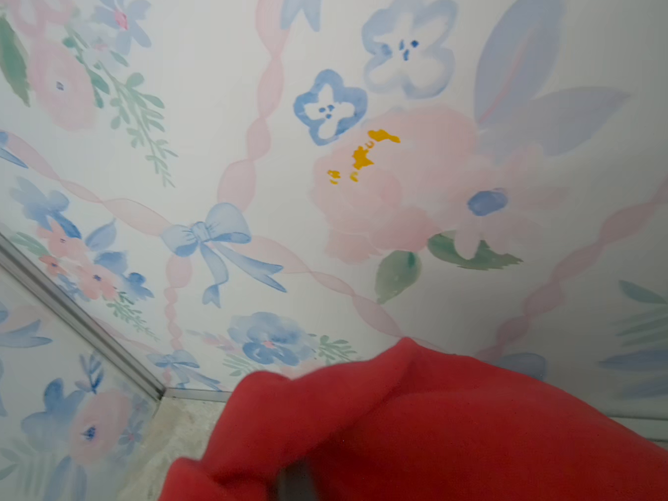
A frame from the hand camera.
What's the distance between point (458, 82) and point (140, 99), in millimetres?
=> about 294 mm
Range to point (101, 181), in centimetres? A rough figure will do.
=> about 38 cm
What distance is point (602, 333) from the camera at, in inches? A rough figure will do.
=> about 17 in
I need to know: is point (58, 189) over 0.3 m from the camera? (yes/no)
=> yes
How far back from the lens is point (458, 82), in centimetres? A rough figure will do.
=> about 28 cm
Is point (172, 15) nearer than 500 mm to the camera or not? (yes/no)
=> yes
